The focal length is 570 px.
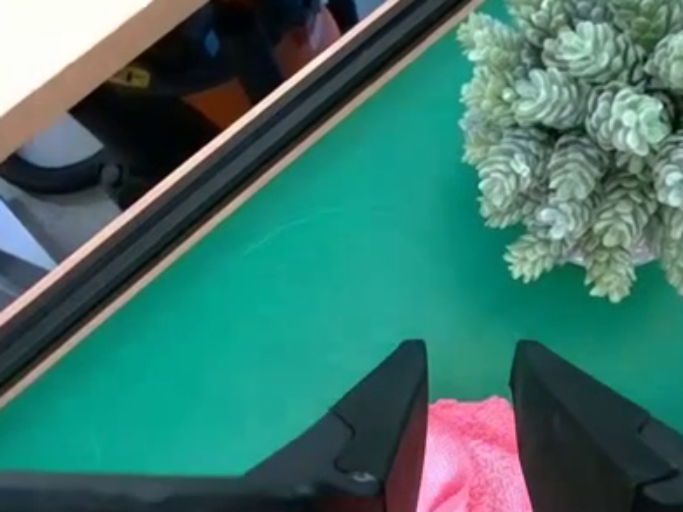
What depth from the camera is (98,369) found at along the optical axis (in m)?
0.307

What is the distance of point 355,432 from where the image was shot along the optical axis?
0.068 meters

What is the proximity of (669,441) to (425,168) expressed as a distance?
26.6cm

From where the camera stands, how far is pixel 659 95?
7.35 inches

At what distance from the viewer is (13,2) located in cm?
35.1

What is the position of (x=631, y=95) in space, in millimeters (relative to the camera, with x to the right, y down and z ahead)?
(90, -50, 168)

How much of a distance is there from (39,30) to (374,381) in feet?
1.134

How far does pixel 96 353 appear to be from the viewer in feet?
1.017

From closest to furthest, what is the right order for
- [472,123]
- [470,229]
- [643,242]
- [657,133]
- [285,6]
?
[657,133], [643,242], [472,123], [470,229], [285,6]

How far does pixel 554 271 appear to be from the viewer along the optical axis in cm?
29.1

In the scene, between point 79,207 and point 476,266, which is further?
point 79,207

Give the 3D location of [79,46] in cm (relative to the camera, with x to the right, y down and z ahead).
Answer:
(-14.6, -11.8, 33.8)

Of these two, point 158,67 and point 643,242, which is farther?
point 158,67

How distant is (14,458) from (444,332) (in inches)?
8.90

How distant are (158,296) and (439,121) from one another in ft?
0.605

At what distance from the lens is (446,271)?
11.77 inches

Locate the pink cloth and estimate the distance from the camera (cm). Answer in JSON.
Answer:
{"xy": [463, 474], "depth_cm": 22.3}

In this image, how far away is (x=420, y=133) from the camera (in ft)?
1.066

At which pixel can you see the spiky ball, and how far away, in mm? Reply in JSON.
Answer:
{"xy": [647, 112], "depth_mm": 163}
